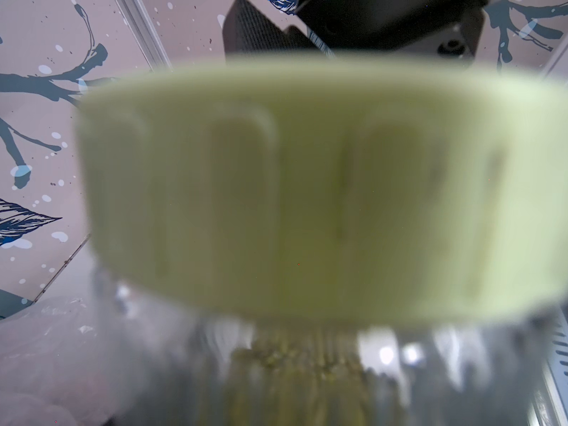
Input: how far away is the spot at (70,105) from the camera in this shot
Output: That's 54.0 cm.
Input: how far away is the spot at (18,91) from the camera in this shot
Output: That's 46.6 cm.
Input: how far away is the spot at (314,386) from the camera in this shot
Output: That's 7.6 cm.
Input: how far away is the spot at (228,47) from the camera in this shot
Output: That's 9.2 cm.
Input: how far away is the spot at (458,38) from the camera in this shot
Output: That's 7.2 cm.
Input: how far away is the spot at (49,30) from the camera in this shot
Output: That's 49.0 cm.
